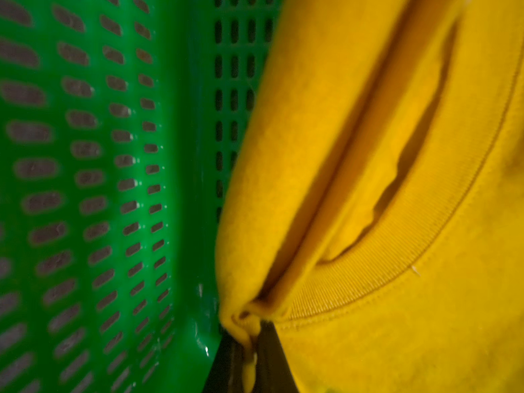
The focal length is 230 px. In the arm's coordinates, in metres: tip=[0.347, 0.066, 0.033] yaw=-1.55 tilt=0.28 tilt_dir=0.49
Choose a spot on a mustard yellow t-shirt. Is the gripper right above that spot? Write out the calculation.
Mustard yellow t-shirt: at (452, 330)
Where the gripper would land: (250, 326)
Offset right in the image: about 0.095 m
Offset up in the image: about -0.011 m
Image right, in the arm's axes = (cos(yaw), sin(yaw)) = (cos(-1.55), sin(-1.55)) = (0.021, -1.000)
Image up, in the arm's axes = (-sin(yaw), cos(yaw)) = (1.000, 0.021)
Move = offset right * image right + offset up * image up = 0.095 * (0.021, -1.000) + (-0.011) * (1.000, 0.021) = (-0.009, -0.095) m
Target = tip + move = (0.347, 0.066) + (-0.009, -0.095) = (0.338, -0.029) m
Distance to move = sqrt((-0.009)^2 + (-0.095)^2) = 0.095 m
Lined up (within 0.02 m)? 0.095 >= 0.02, so no
